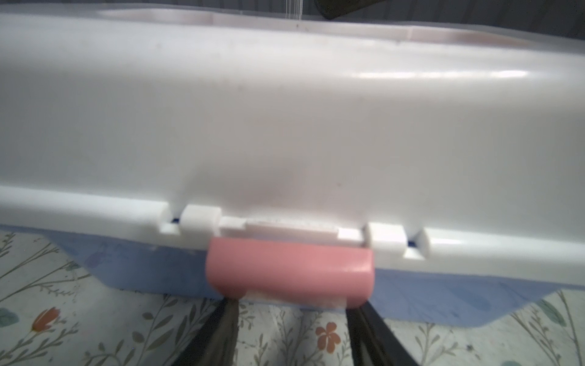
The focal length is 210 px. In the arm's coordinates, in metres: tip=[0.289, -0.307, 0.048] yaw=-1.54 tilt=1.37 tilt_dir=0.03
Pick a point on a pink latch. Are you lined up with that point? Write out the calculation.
Pink latch: at (289, 269)
Going straight down, the gripper lands at: (291, 301)
Gap right in the picture ≈ -0.001 m
Gap up in the picture ≈ -0.011 m (as if seen from straight overhead; perspective puts the point's pixel above the landing spot)
Picture right, in the arm's axes = (cos(yaw), sin(yaw)) = (cos(-1.54), sin(-1.54)) = (0.031, -1.000)
Picture up, in the arm's axes = (-sin(yaw), cos(yaw)) = (1.000, 0.031)
Move = gap right × picture right + gap up × picture up = -0.001 × (0.031, -1.000) + (-0.011) × (1.000, 0.031) = (-0.011, 0.001) m
Goal = tip + move = (0.289, -0.307) + (-0.011, 0.001) = (0.278, -0.306) m
Distance to move = √((-0.011)² + 0.001²) = 0.011 m
Lined up (within 0.02 m)? 0.011 < 0.02, so yes
